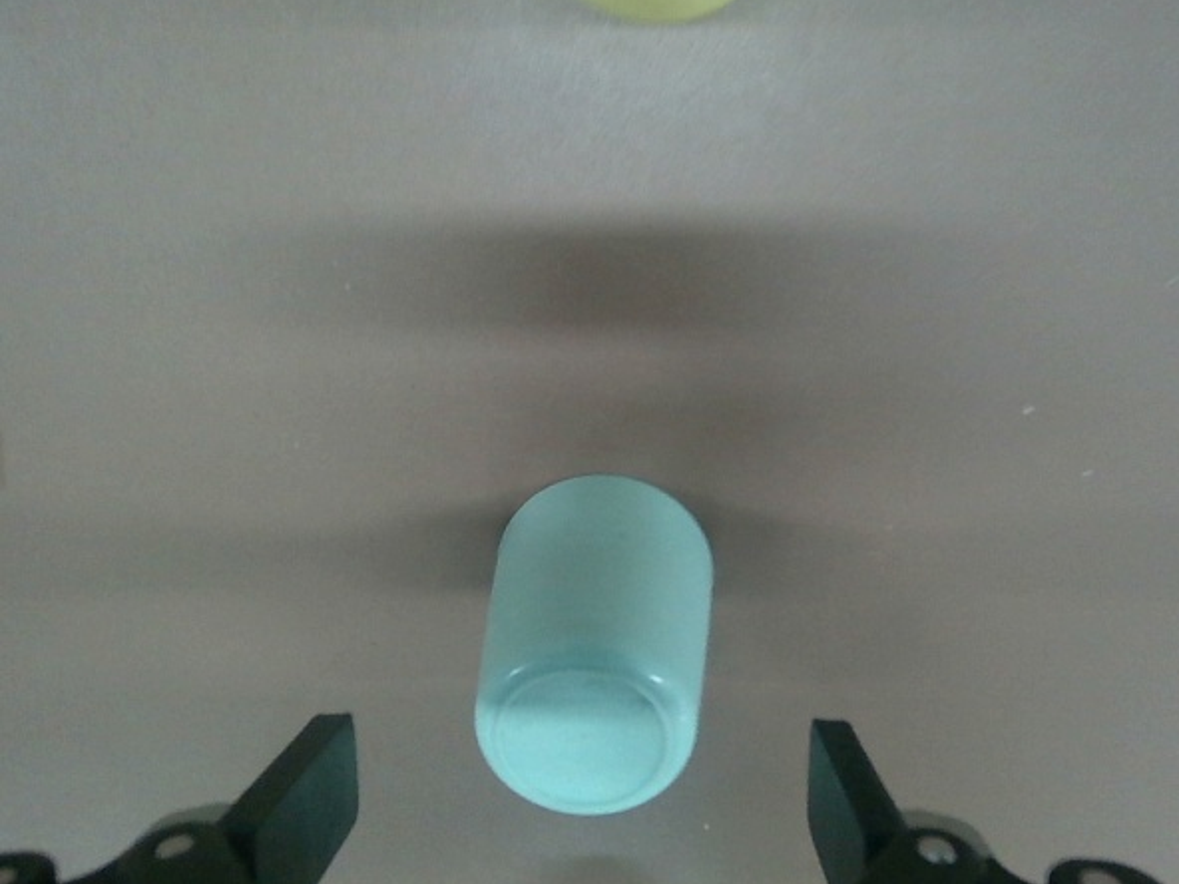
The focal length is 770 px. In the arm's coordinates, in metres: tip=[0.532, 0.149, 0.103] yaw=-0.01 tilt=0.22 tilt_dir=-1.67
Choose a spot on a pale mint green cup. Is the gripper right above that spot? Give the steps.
Pale mint green cup: pixel (594, 648)
Where the gripper would land: (598, 669)
Error right in the image: about -0.001 m
Error up in the image: about 0.005 m
Image right, in the arm's axes = (cos(yaw), sin(yaw)) = (cos(-0.01), sin(-0.01)) = (1.000, -0.010)
Image up, in the arm's axes = (-sin(yaw), cos(yaw)) = (0.010, 1.000)
Move = error right * image right + error up * image up = -0.001 * (1.000, -0.010) + 0.005 * (0.010, 1.000) = (-0.001, 0.005) m
Target = tip + move = (0.532, 0.149) + (-0.001, 0.005) = (0.531, 0.154) m
Distance to move = sqrt((-0.001)^2 + 0.005^2) = 0.005 m
Lined up (within 0.02 m)? 0.005 < 0.02, so yes
